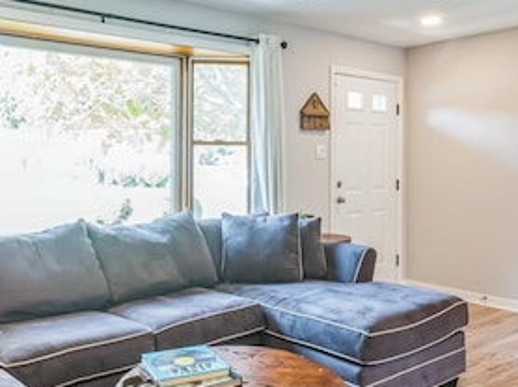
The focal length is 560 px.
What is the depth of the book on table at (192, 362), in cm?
204.3
